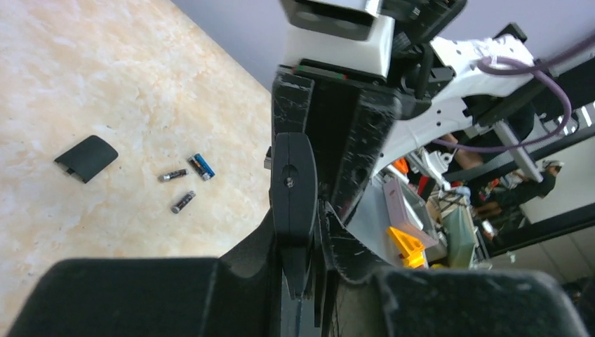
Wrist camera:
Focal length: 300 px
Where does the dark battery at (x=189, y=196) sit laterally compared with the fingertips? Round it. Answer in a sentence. Centering the tool tip on the dark battery at (x=189, y=196) calls for a sideways translation of 16 cm left.
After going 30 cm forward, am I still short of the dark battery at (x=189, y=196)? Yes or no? No
